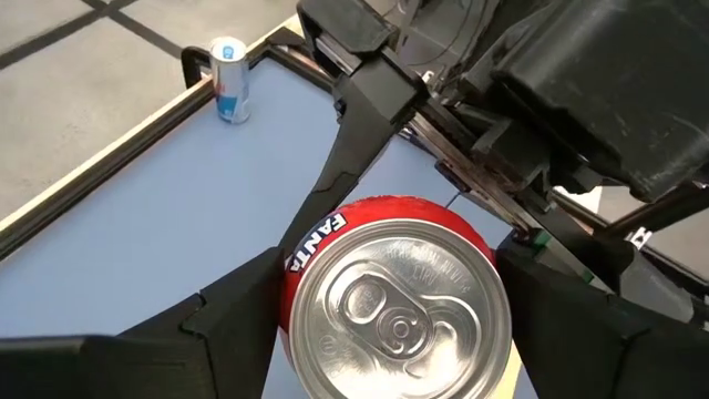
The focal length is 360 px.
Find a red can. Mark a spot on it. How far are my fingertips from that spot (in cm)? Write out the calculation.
Where the fingertips would meet: pixel (391, 266), depth: about 11.0 cm
Red can: pixel (394, 298), depth: about 9.4 cm
Ahead = object depth - fingertip depth = 9.4 - 11.0 = -1.6 cm
Right of the fingertips: about 0.0 cm
Down from the fingertips: about 0.6 cm
Distance = sqrt(ahead^2 + right^2 + down^2) = sqrt((-1.6)^2 + 0.0^2 + 0.6^2) = 1.7 cm
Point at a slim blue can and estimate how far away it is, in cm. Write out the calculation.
Position in the image: (227, 49)
Edges: (213, 80), (247, 79)
Apparent size = sqrt((247 - 213)^2 + (80 - 79)^2) = 34 px
True size: about 5.1 cm
Depth = focal length * true size / apparent size = 360 * 5.1 / 34 = 54.0 cm
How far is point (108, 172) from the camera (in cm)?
51.5
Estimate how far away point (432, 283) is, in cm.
9.5
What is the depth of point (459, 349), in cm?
9.4
